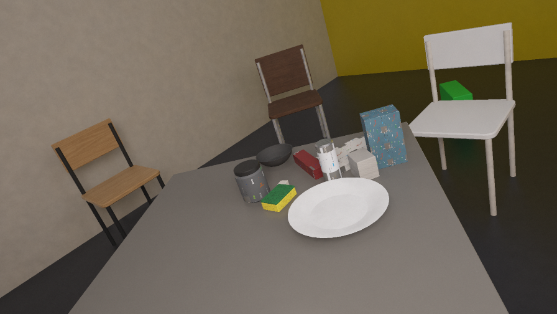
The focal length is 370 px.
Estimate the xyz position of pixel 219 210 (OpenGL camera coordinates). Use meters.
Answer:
(-0.186, -0.167, -1.163)

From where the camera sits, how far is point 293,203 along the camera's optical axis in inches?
40.25

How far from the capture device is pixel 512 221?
1.80m

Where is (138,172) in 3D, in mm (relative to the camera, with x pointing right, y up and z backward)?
(-989, -112, -2627)

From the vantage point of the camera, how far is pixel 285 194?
1.06 meters

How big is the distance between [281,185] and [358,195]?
240 millimetres

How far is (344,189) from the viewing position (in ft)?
3.40

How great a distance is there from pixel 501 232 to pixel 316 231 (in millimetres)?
1302

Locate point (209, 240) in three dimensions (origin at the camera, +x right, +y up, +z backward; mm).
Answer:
(-192, -231, -1025)

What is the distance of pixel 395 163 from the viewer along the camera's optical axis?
3.569 ft

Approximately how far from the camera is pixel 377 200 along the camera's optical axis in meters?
0.94

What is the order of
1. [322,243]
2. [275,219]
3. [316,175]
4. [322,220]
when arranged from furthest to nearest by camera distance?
[316,175]
[275,219]
[322,220]
[322,243]

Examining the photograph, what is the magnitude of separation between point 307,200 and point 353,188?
13.1 centimetres

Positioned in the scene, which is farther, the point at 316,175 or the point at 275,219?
the point at 316,175

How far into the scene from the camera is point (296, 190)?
1.13 m

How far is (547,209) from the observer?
1799 millimetres

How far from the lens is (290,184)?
1.18 metres

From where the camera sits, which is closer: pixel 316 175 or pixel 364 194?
pixel 364 194

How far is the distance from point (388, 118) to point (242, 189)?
472 millimetres

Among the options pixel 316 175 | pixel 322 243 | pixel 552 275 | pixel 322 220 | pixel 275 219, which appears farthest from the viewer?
pixel 552 275

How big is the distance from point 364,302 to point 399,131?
1.732 feet

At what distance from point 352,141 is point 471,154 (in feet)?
5.05
